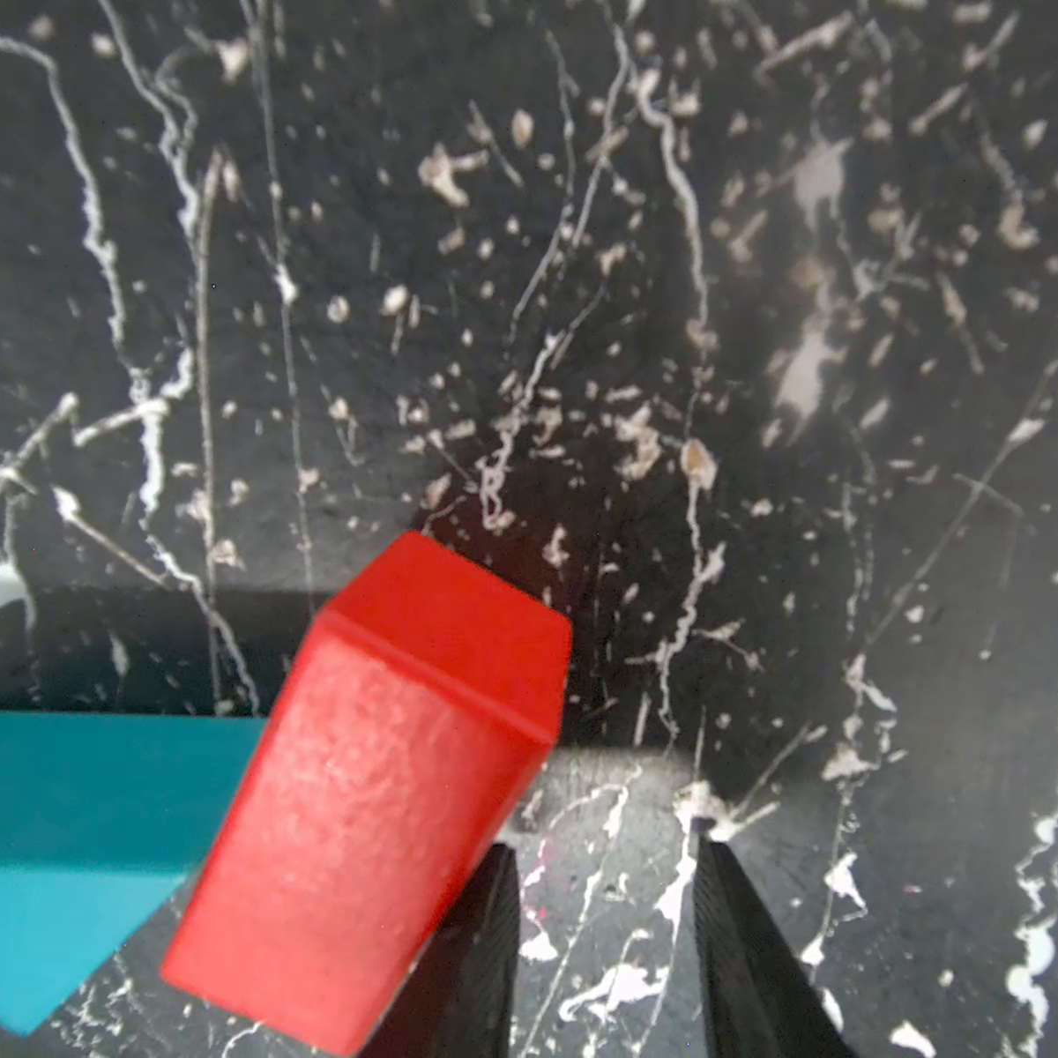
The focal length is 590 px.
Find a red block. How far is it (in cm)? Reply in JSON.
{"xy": [407, 743], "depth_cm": 6.4}
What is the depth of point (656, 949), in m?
0.113
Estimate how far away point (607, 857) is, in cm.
10.6
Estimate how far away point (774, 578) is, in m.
0.090
